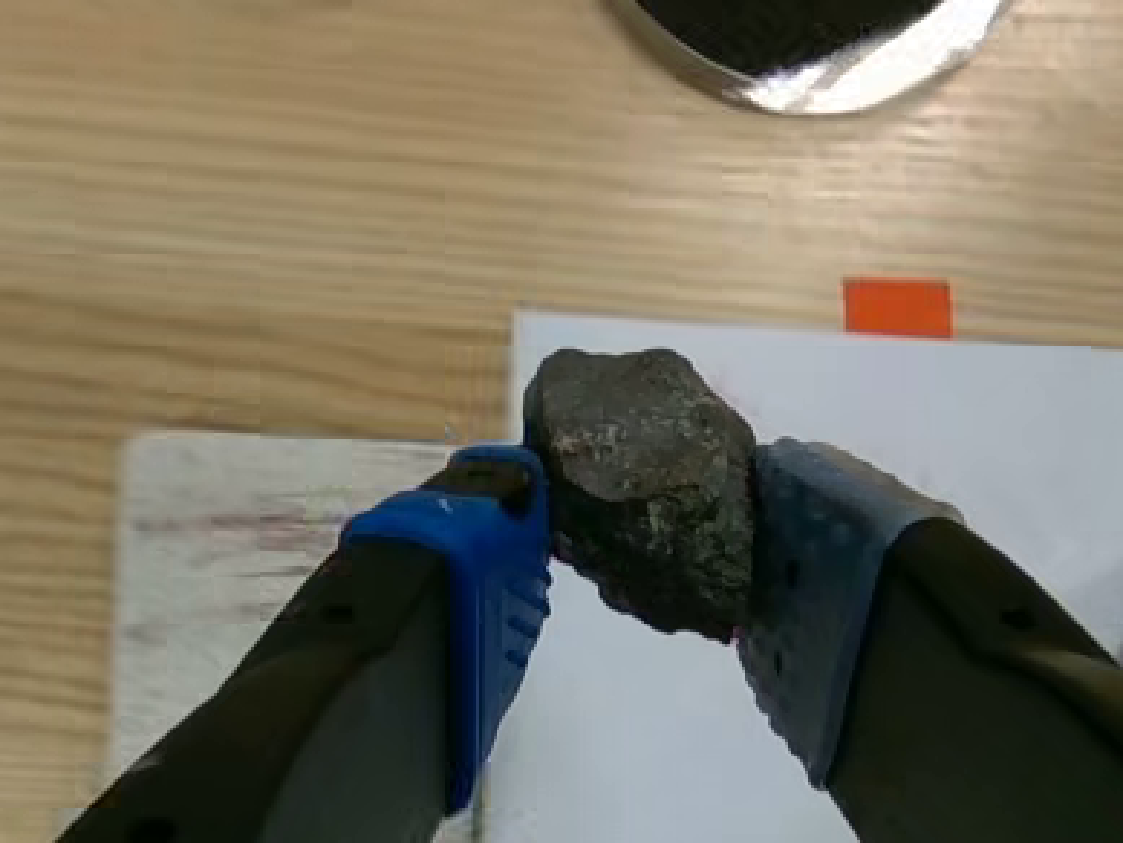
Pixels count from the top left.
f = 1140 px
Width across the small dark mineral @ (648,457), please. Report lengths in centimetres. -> 2.4
